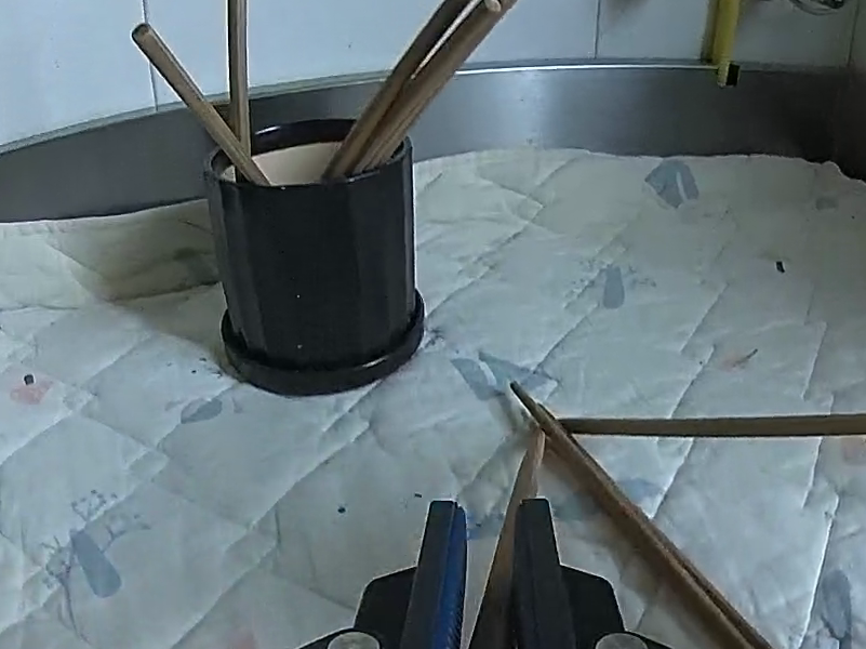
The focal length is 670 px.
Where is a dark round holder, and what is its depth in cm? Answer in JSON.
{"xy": [316, 264], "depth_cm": 29.4}
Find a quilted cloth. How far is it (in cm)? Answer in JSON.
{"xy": [63, 513], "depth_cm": 24.6}
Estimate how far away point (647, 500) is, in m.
0.274
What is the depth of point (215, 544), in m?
0.244
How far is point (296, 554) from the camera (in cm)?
24.4
